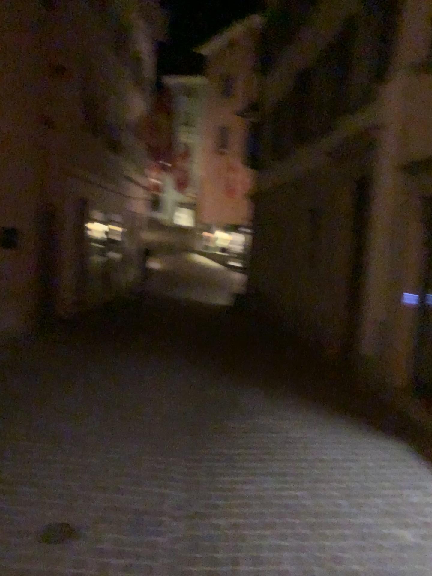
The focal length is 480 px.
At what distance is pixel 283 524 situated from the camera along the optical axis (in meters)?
2.79

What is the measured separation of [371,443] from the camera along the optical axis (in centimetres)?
394

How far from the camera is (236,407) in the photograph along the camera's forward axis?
4793mm

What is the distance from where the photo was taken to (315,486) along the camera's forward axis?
3.22m

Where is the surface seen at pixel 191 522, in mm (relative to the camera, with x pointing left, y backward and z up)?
(138, -2795, -1392)

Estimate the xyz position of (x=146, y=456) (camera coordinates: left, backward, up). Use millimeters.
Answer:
(517, -3623, -1315)

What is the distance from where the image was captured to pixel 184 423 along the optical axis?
14.3 ft

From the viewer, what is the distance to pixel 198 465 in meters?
3.51

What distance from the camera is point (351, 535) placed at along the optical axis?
2.69 meters

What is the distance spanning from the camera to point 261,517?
2.86 metres

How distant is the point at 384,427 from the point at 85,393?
290 centimetres

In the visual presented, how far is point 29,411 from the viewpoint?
4336 mm

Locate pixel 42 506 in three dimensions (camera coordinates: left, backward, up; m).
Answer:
(1.02, -2.86, -1.33)

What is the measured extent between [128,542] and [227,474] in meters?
0.98
